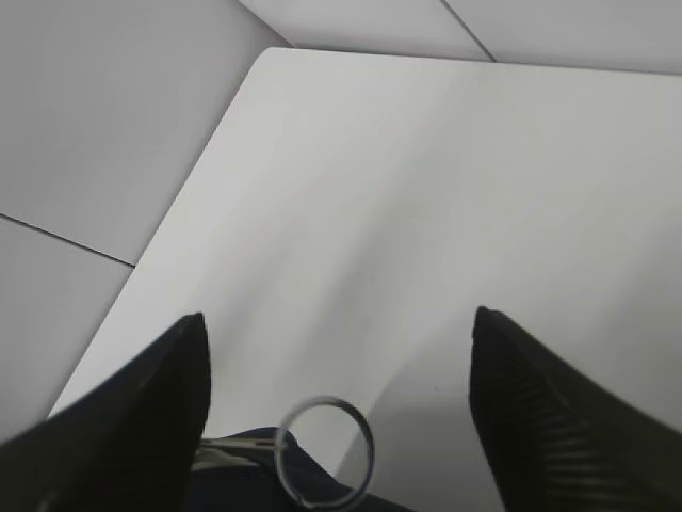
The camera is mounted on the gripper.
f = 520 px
Q1. If I'm looking through this camera, how far away is point (127, 133), in m? Roughly is fine. Reply in plain English.
A1. The distance between the lens and point (127, 133) is 0.62 m.

Q2. How far away does point (562, 270) sit from the point where this was shot, in m? Roughly is fine. Reply in plain English.
A2. The estimated depth of point (562, 270) from the camera is 0.26 m.

Q3. What's the 3D distance point (139, 360) to point (191, 122), in m? Roughly is fine. Reply in plain English.
A3. Straight-line distance, point (139, 360) to point (191, 122): 0.61 m.

Q4. Taking point (139, 360) as the reference, how far behind it is point (94, 204) in depth, in m? Roughly is fine. Reply in plain English.
A4. Relative to point (139, 360), point (94, 204) is further back by 0.54 m.

